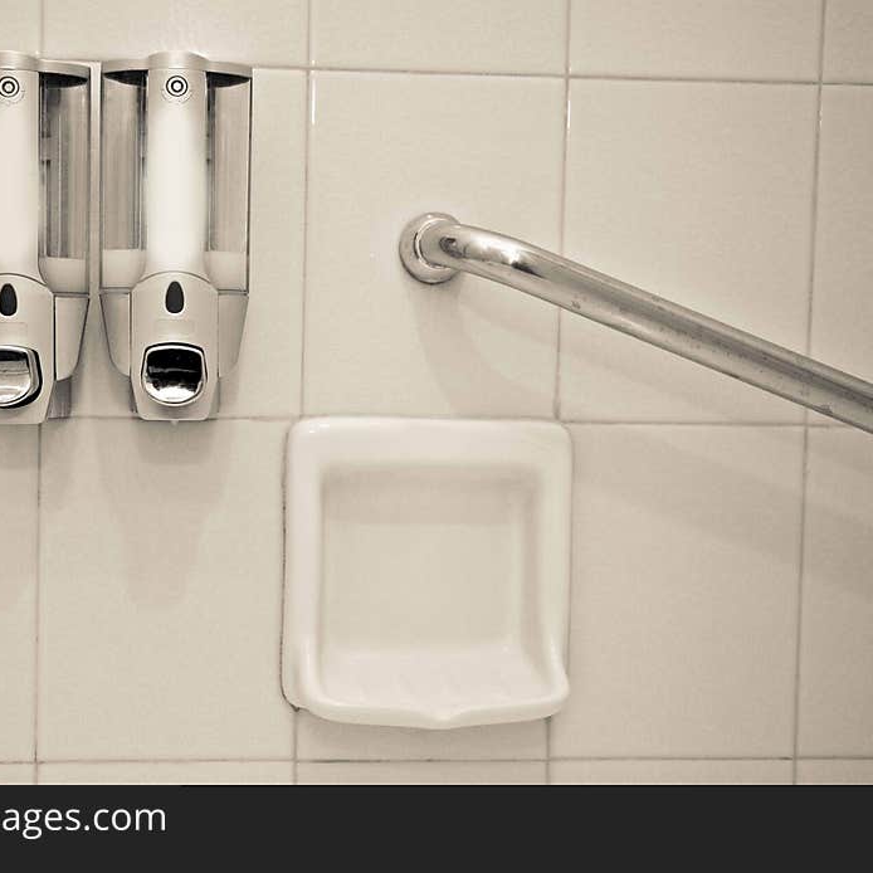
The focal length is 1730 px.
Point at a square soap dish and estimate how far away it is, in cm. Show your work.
Pixel: (428, 571)
Edge pixels: (420, 725), (433, 420)
Apparent span = √((433 - 420)² + (725 - 420)²) = 305 px
Real span ≈ 18.2 cm
Distance = focal length · real span / apparent span = 1730 · 18.2 / 305 = 103.2 cm
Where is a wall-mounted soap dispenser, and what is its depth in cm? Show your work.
Pixel: (11, 230)
Edge pixels: (11, 52), (14, 422)
Apparent span = √((14 - 11)² + (422 - 52)²) = 370 px
Real span ≈ 20.5 cm
Distance = focal length · real span / apparent span = 1730 · 20.5 / 370 = 95.9 cm
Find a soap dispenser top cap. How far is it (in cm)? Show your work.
Pixel: (175, 64)
Edge pixels: (101, 64), (250, 68)
Apparent span = √((250 - 101)² + (68 - 64)²) = 149 px
Real span ≈ 8.2 cm
Distance = focal length · real span / apparent span = 1730 · 8.2 / 149 = 95.2 cm
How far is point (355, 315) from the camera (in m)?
1.025
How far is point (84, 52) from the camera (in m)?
1.003
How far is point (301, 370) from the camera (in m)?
1.024
